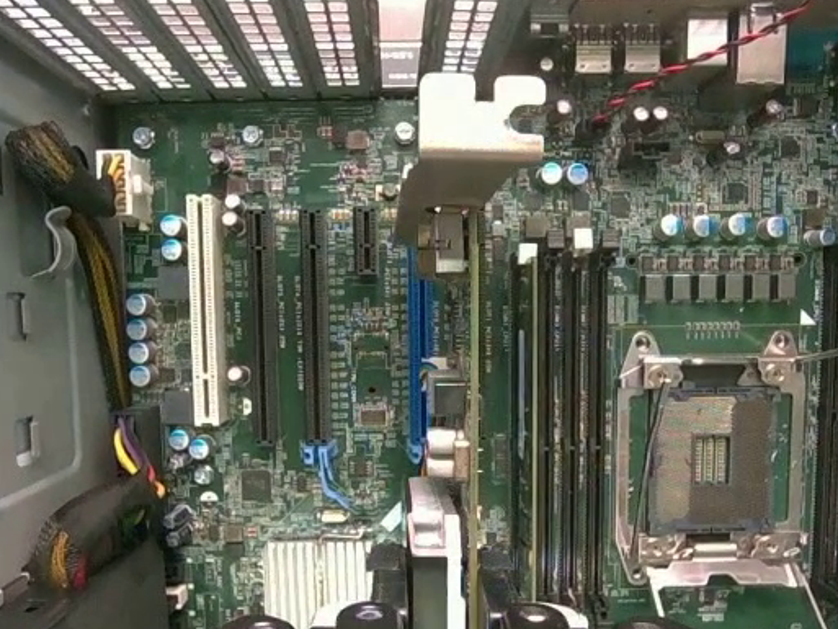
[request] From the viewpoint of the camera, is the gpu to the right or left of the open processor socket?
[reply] left
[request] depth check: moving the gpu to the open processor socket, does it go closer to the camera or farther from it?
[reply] farther
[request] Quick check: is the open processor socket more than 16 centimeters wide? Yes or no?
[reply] no
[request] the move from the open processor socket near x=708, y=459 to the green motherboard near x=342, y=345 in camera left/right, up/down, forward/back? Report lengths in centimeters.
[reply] left 14.7 centimeters, up 4.6 centimeters, back 0.5 centimeters
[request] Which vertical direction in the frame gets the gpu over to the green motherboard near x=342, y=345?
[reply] up
